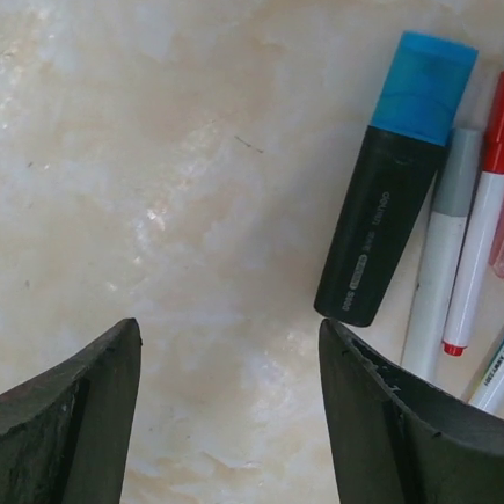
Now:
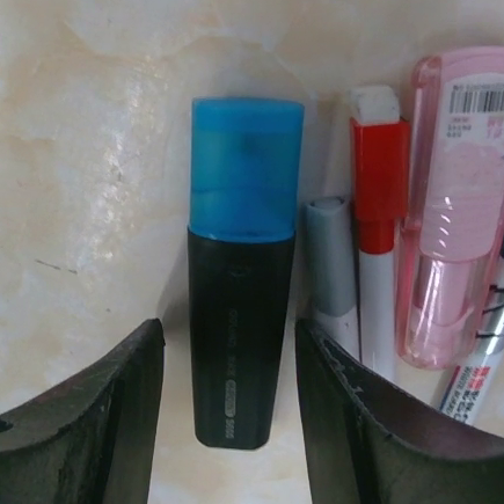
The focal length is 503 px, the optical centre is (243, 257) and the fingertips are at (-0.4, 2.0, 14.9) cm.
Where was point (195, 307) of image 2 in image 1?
[354, 188]
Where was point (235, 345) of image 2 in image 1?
[378, 223]
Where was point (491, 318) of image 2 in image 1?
out of view
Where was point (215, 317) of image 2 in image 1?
[368, 197]
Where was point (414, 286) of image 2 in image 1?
out of view
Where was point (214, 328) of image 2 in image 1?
[364, 207]
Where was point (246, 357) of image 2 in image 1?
[380, 239]
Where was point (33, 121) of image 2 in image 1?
[273, 30]
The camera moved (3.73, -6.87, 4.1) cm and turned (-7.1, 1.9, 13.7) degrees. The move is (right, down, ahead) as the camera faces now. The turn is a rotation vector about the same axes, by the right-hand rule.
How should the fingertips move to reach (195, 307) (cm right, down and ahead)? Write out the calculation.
Match in image 1: (354, 188)
Lens distortion: small
Corrected for the turn = (354, 188) rotated by (7.1, -1.9, -13.7) degrees = (312, 101)
Parallax in y = 101 - 307 = -206 px
Pixels from centre = 101 - 257 = -156 px
Depth = (focal length · move down - pixels from centre · move ahead) / parallax = (503 · (-6.87) - (-156) · 4.1) / (-206) = (-3455.61 - (-639.6)) / (-206) = -2816.01 / (-206) = 13.7 cm
Right of the camera = (x - centre x) · depth / focal length = (195 - 243) · 13.7 / 503 = -1.3 cm
Down from the camera = (y - centre y) · depth / focal length = (307 - 257) · 13.7 / 503 = 1.4 cm
From the fingertips = (right, down, depth) - fingertips = (-1.3, 1.4, 13.7) - (-0.4, 2.0, 14.9) = (-0.9, -0.6, -1.2) cm
Between the fingers? maybe
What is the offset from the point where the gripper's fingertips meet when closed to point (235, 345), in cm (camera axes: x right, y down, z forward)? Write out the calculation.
Match in image 1: (378, 223)
Lens distortion: small
Corrected for the turn = (378, 223) rotated by (7.1, -1.9, -13.7) degrees = (343, 131)
Parallax in y = 131 - 345 = -214 px
Pixels from centre = 131 - 257 = -126 px
Depth = (focal length · move down - pixels from centre · move ahead) / parallax = (503 · (-6.87) - (-126) · 4.1) / (-214) = (-3455.61 - (-516.6)) / (-214) = -2939.01 / (-214) = 13.7 cm
Right of the camera = (x - centre x) · depth / focal length = (235 - 243) · 13.7 / 503 = -0.2 cm
Down from the camera = (y - centre y) · depth / focal length = (345 - 257) · 13.7 / 503 = 2.4 cm
From the fingertips = (right, down, depth) - fingertips = (-0.2, 2.4, 13.7) - (-0.4, 2.0, 14.9) = (0.2, 0.4, -1.2) cm
Between the fingers? yes
